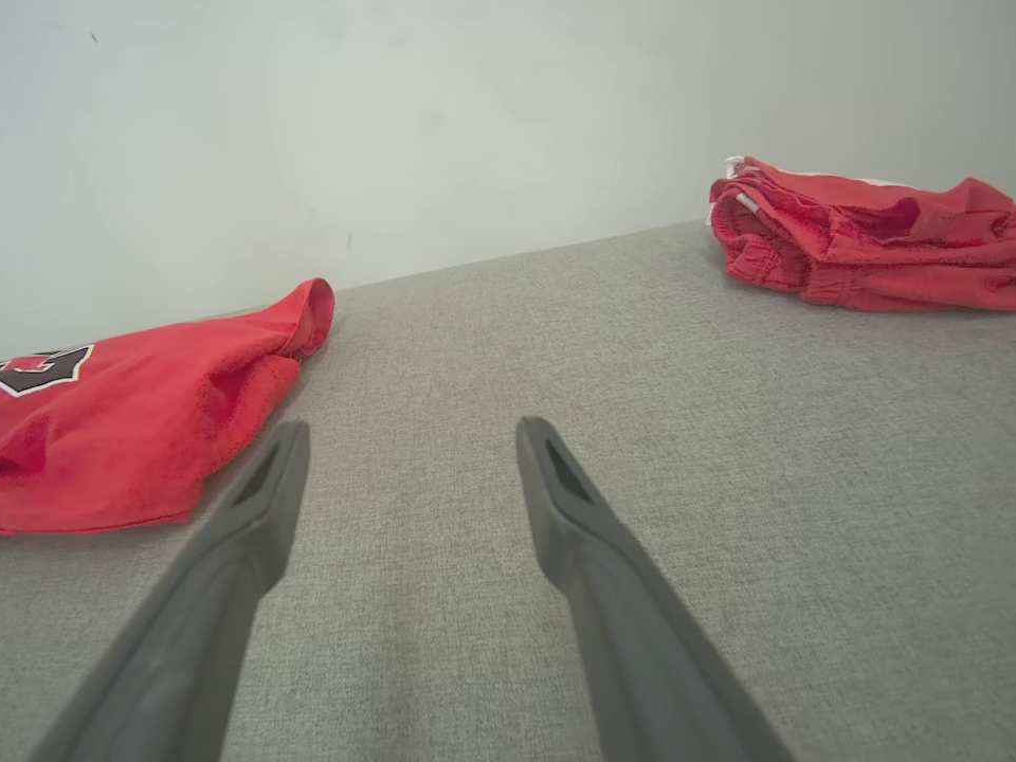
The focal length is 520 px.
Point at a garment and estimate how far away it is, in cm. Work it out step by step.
Position in the image: (880, 247)
Edge pixels: (902, 310), (914, 189)
Span in the image = sqrt((914 - 902)^2 + (310 - 189)^2) = 122 px
Real span ≈ 5.7 cm
Distance from the camera = focal length * real span / span in the image = 520 * 5.7 / 122 = 24.3 cm
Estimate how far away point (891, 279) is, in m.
0.240
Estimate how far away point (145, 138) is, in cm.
53.9
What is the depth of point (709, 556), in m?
0.171
